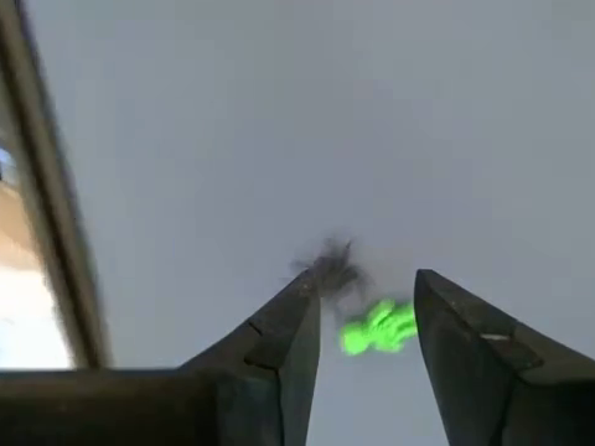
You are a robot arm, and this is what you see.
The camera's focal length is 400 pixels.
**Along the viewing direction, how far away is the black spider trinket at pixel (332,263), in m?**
0.169

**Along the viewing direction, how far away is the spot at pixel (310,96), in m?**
0.155

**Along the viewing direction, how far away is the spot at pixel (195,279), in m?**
0.174

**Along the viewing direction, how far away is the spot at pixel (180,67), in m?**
0.156

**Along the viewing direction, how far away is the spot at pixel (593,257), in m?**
0.160

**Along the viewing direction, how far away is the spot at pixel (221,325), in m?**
0.177

